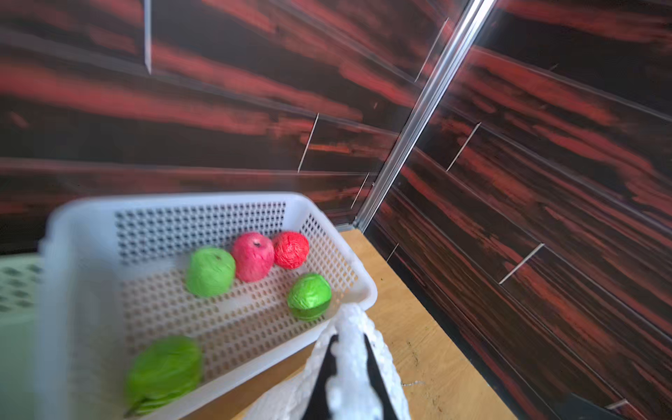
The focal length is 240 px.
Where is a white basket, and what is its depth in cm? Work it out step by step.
Location: (115, 299)
Edges: (203, 194), (208, 401)
Size in the image = √((208 − 203)² + (401 − 194)²) = 207 px
Actual size ≈ 25.8 cm
Depth = focal length × actual size / size in the image = 240 × 25.8 / 207 = 29.9 cm
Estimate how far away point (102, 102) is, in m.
0.23
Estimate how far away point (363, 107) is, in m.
0.46
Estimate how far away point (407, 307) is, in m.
0.53
